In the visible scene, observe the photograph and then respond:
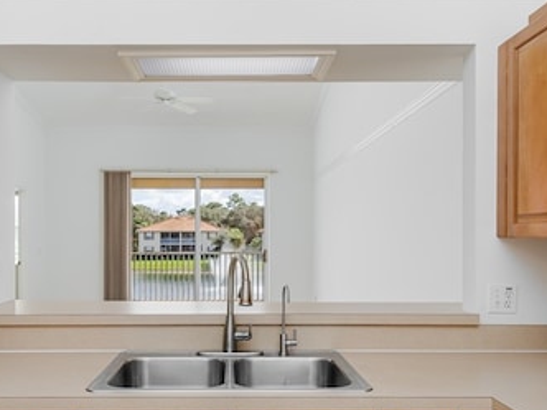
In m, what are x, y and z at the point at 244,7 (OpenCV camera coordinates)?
(-0.11, -0.72, 2.09)

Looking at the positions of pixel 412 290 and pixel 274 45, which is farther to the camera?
pixel 412 290

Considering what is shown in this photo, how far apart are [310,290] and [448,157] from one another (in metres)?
4.94

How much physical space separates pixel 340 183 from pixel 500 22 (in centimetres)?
332

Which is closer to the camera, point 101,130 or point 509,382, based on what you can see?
point 509,382

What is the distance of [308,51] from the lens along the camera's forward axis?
2071 millimetres

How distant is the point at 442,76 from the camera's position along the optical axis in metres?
2.45

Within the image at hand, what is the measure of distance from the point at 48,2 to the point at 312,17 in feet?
3.18

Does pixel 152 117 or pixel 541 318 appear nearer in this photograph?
pixel 541 318

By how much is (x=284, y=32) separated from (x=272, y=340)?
116 cm

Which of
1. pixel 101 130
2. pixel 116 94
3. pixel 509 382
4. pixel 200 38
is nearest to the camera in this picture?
pixel 509 382

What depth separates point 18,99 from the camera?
19.1 ft

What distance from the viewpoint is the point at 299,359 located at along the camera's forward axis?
1.98m

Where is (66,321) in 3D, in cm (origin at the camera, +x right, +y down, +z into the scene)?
(-79, 45, 203)

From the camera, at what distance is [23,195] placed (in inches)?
244

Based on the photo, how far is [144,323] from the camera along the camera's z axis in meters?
2.04

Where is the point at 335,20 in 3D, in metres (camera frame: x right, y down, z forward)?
(0.22, -0.67, 2.09)

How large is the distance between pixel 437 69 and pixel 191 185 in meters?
5.34

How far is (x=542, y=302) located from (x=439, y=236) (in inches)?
29.8

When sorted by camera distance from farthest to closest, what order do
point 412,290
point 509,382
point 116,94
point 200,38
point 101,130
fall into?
point 101,130 → point 116,94 → point 412,290 → point 200,38 → point 509,382

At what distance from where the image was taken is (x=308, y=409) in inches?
58.3

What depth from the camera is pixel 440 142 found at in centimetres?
276

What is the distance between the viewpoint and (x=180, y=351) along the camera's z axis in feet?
6.66
